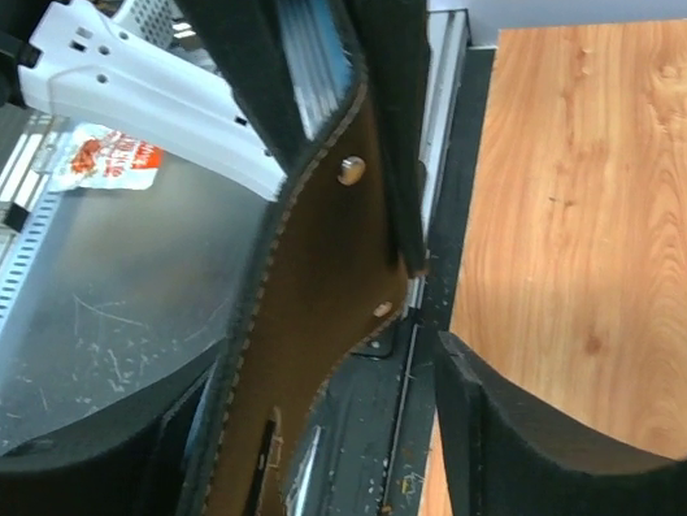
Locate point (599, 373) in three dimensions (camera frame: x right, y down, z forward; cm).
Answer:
(19.7, 8.9, 41.8)

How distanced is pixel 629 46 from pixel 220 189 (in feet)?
1.46

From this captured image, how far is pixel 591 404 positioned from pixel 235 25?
39.0cm

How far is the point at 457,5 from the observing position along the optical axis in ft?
2.06

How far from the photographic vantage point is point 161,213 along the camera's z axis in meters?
0.63

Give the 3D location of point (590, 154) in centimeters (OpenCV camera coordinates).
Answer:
(22.6, -9.5, 50.2)

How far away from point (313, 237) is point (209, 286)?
47.7 cm

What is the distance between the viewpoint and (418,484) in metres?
0.43

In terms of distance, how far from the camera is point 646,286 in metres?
0.43

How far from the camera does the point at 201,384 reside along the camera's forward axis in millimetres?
103

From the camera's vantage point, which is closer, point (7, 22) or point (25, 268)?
point (7, 22)

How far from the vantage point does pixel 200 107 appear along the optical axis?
370 mm

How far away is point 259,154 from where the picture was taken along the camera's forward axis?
0.38m

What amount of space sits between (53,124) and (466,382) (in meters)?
0.81

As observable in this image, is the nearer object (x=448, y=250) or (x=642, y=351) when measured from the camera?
(x=642, y=351)

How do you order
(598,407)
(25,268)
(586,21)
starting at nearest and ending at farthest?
(598,407), (586,21), (25,268)

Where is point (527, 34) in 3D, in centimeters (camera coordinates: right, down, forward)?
(19.6, -23.7, 58.8)

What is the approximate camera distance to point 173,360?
54.2 centimetres

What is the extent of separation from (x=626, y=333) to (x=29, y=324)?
23.65 inches

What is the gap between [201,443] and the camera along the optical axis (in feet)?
0.27

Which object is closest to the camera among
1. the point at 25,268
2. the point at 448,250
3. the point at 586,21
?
the point at 448,250

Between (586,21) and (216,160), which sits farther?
(586,21)

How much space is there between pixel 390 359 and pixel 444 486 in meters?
0.39
